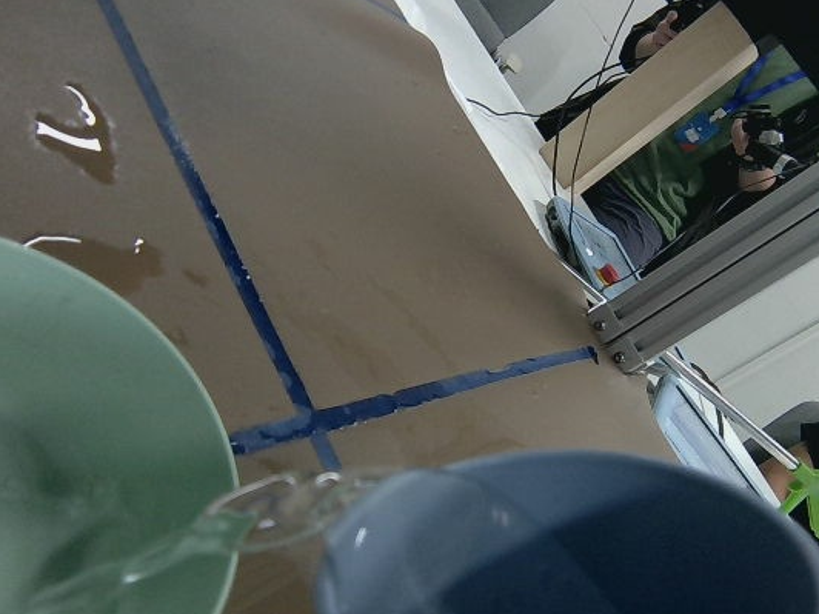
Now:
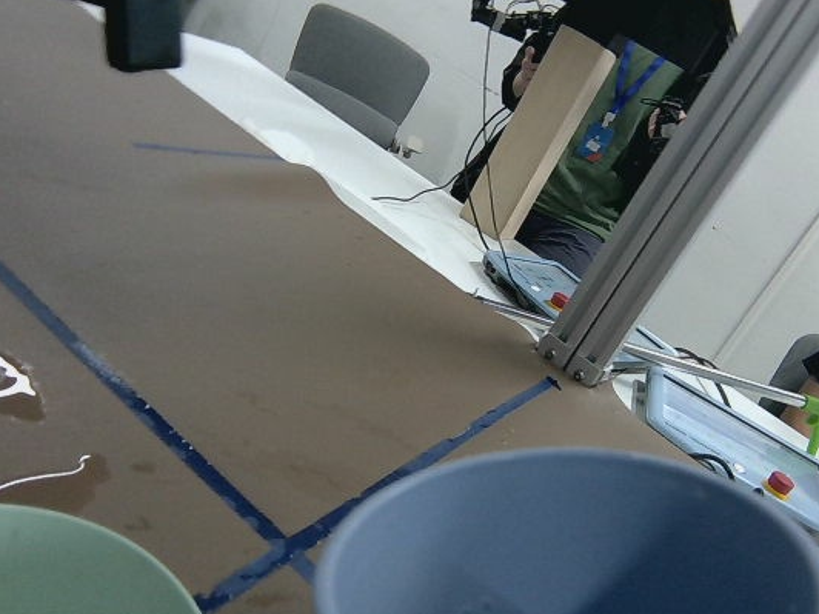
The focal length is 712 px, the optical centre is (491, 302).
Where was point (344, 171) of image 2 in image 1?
[447, 60]
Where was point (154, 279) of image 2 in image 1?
[257, 87]
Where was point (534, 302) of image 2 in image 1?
[584, 265]
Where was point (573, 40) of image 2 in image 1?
[724, 22]
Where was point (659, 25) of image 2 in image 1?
[818, 42]
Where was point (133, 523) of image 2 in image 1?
[170, 333]
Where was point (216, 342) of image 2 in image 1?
[299, 178]
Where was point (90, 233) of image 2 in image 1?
[208, 12]
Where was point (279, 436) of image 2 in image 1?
[333, 301]
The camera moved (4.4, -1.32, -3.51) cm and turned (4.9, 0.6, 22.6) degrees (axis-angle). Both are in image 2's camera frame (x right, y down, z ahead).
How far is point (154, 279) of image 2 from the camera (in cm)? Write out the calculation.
Same point in image 1: (257, 87)
Lens distortion: small
With the camera's turn undone = (257, 87) rotated by (-4.9, -0.6, -22.6) degrees = (200, 255)
Shift in x = 200 - 154 = 46 px
Pixels from centre = 200 - 491 = -291 px
Depth = (focal length * move right - pixels from centre * move ahead) / shift = (712 * 4.4 - (-291) * (-3.51)) / 46 = (3132.8 - 1021.41) / 46 = 2111.39 / 46 = 45.9 cm
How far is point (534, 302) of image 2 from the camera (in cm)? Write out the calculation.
Same point in image 1: (584, 265)
Lens distortion: small
With the camera's turn undone = (584, 265) rotated by (-4.9, -0.6, -22.6) degrees = (567, 293)
Shift in x = 567 - 534 = 33 px
Pixels from centre = 567 - 491 = 76 px
Depth = (focal length * move right - pixels from centre * move ahead) / shift = (712 * 4.4 - 76 * (-3.51)) / 33 = (3132.8 - (-266.76)) / 33 = 3399.56 / 33 = 103.0 cm
